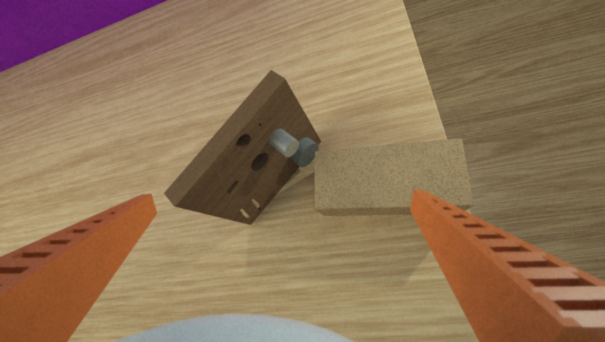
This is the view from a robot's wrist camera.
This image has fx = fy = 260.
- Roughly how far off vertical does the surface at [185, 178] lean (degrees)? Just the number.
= 90
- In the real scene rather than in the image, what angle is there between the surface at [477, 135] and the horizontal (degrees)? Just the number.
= 0
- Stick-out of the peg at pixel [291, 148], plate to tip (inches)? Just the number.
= 1
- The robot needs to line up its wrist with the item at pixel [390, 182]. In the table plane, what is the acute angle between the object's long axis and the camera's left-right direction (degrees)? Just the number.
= 2
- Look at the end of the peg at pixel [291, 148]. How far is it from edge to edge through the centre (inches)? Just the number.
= 1
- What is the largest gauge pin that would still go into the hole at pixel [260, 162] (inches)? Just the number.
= 1
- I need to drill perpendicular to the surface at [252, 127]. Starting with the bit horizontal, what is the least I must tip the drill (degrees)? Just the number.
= 0
